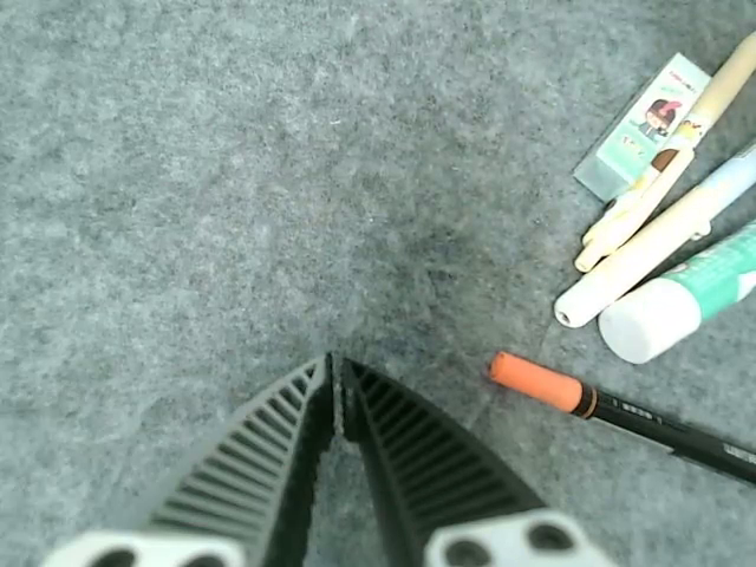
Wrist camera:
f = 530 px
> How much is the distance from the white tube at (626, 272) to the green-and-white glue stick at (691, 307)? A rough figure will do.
2cm
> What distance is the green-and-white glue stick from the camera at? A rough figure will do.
16cm
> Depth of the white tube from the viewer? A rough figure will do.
17cm
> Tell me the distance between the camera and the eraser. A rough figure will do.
18cm
